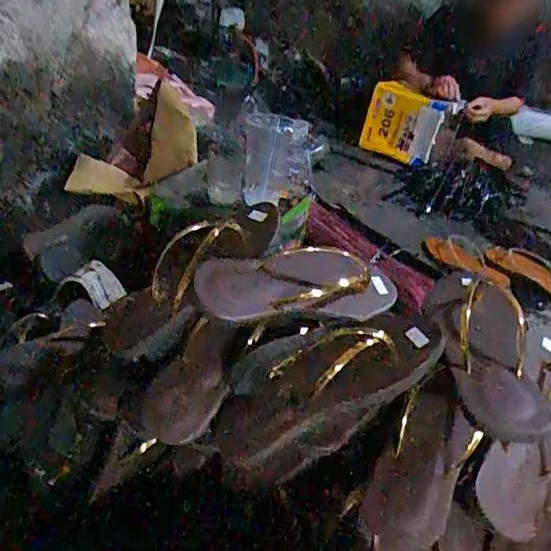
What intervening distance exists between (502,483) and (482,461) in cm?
2.9

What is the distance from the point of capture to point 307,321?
0.511 m

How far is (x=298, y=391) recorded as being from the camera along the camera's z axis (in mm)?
517

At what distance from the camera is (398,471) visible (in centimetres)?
51.2

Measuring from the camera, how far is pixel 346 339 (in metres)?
0.493

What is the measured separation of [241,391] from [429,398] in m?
0.178

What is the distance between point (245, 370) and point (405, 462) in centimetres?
17.5

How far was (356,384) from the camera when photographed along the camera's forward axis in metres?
0.509

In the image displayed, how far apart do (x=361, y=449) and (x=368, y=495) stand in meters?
0.042

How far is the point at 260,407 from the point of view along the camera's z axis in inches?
20.65

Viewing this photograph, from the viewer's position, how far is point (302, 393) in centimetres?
51.6

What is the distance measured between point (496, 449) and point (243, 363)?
24.8 centimetres

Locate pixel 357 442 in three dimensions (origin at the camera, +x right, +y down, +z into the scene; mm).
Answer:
(80, 164, 524)

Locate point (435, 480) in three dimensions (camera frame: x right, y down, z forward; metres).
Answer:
(0.149, 0.191, 0.499)

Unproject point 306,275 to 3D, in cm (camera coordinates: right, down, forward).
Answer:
(3.1, 0.0, 52.5)

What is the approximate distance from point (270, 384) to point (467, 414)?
185 millimetres

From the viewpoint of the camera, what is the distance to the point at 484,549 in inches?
19.55

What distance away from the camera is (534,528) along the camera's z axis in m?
0.493
